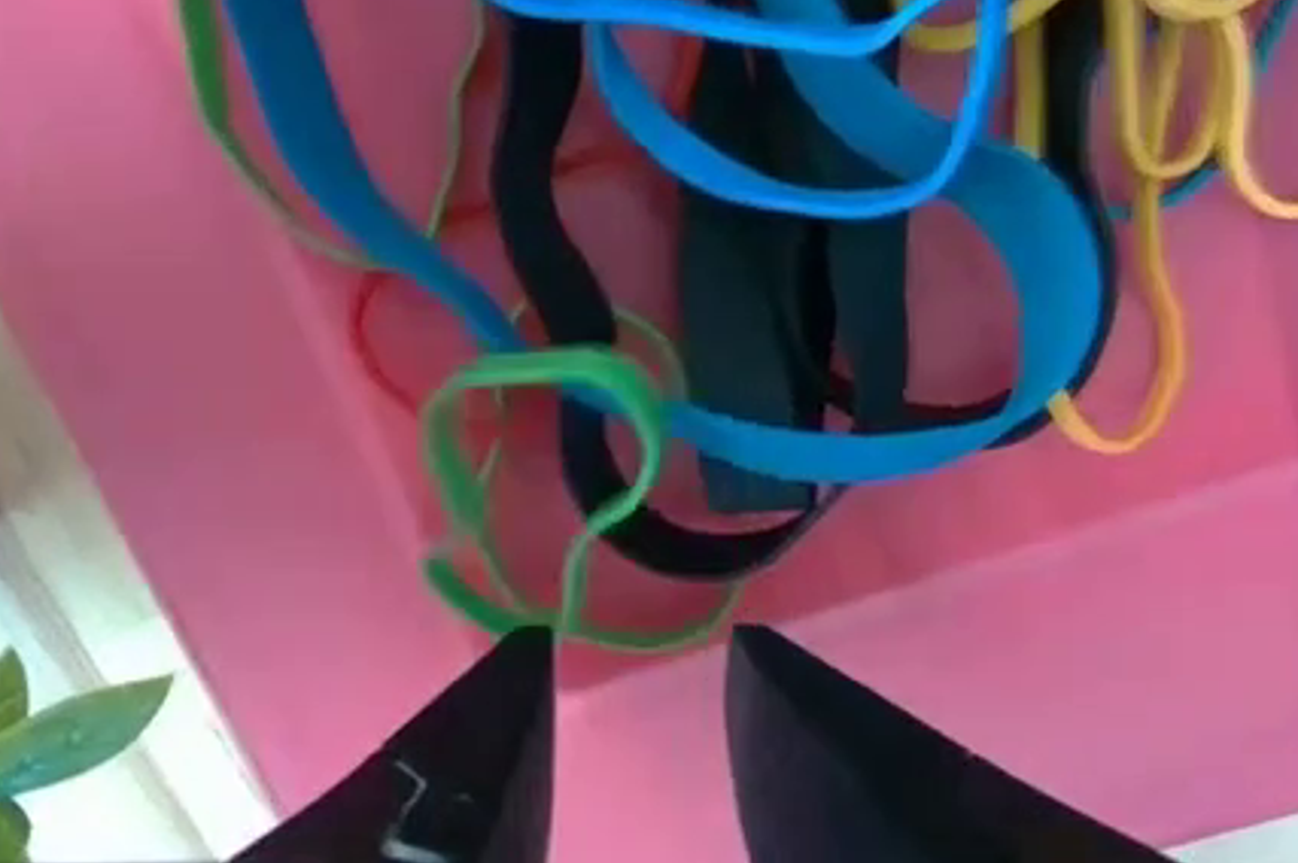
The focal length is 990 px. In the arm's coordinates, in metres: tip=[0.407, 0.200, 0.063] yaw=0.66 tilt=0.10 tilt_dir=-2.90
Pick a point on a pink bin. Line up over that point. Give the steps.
Pink bin: at (1208, 621)
Spot straight below the gripper: (663, 503)
Offset right in the image ≈ 0.099 m
Offset up in the image ≈ -0.022 m
Image right, in the arm's axes = (cos(yaw), sin(yaw)) = (cos(0.66), sin(0.66)) = (0.790, 0.613)
Image up, in the arm's axes = (-sin(yaw), cos(yaw)) = (-0.613, 0.790)
Move = offset right * image right + offset up * image up = 0.099 * (0.790, 0.613) + (-0.022) * (-0.613, 0.790) = (0.092, 0.043) m
Target = tip + move = (0.407, 0.200) + (0.092, 0.043) = (0.499, 0.243) m
Distance to move = sqrt(0.092^2 + 0.043^2) = 0.102 m
Lined up before moving (within 0.02 m)? 0.102 >= 0.02, so no
